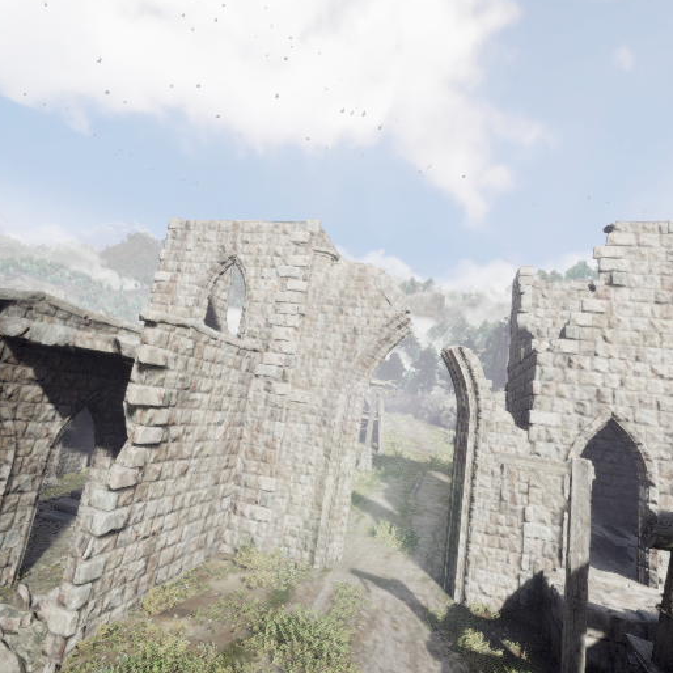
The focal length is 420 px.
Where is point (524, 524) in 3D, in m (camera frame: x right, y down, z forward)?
(4.98, 4.98, 11.15)

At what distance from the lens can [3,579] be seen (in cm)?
985

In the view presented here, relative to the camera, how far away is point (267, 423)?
43.1ft

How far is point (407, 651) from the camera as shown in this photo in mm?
8882

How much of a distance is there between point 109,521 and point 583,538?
28.0ft

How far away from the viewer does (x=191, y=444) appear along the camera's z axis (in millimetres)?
10809

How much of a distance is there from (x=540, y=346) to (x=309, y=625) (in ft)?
29.8

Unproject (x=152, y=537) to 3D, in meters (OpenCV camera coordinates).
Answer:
(-4.21, 4.59, 9.75)

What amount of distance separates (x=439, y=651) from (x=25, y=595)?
28.4 feet

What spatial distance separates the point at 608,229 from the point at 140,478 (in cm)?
1403

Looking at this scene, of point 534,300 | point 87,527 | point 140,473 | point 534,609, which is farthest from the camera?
point 534,300

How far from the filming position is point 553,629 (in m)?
9.34

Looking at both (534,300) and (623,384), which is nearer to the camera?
(623,384)

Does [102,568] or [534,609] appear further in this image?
[534,609]

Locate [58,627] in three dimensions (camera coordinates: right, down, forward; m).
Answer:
(-5.00, 5.24, 7.73)

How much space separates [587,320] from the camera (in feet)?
38.5

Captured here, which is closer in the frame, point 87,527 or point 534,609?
point 87,527

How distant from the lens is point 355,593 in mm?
10883

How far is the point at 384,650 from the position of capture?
29.1 feet

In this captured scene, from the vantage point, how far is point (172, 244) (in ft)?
51.4

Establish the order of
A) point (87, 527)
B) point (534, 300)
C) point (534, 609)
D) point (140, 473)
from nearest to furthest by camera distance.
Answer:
point (87, 527)
point (140, 473)
point (534, 609)
point (534, 300)

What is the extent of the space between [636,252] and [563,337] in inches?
127

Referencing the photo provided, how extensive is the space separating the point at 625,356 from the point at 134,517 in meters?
12.9
